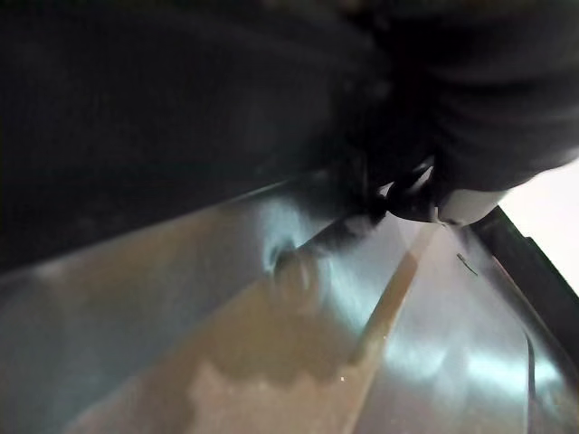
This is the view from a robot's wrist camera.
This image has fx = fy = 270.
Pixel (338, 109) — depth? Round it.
8 centimeters
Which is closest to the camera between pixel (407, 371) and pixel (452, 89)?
pixel (452, 89)
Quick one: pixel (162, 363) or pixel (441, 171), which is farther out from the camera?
pixel (441, 171)
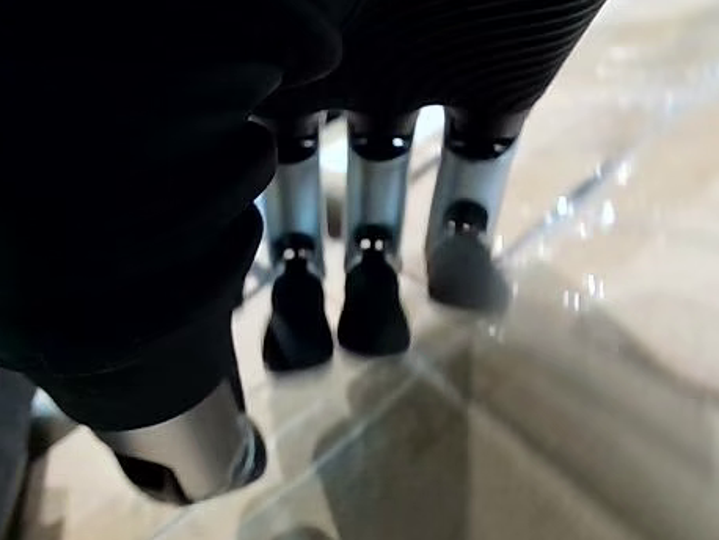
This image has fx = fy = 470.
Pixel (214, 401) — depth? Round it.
8 centimeters
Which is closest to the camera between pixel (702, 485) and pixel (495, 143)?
pixel (702, 485)
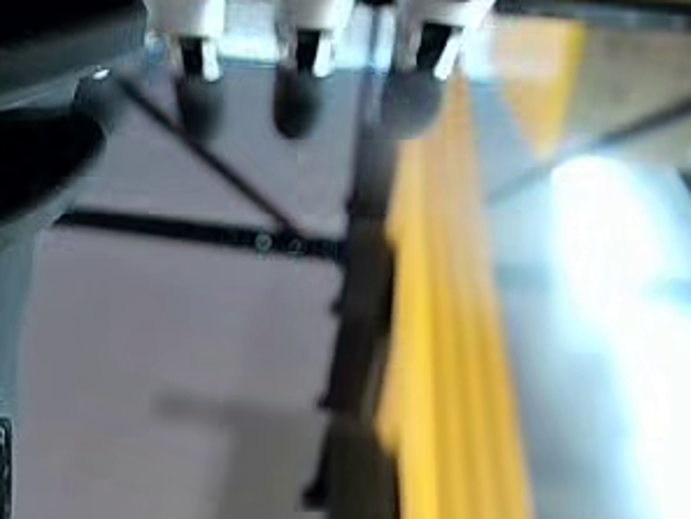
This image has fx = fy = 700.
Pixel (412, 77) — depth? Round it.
17 centimeters
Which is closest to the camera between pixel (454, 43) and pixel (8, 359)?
pixel (8, 359)
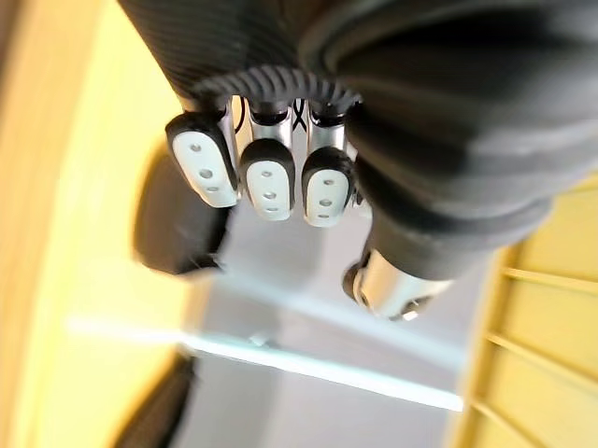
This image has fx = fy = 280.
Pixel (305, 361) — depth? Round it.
91 centimeters
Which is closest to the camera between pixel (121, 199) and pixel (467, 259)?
pixel (467, 259)
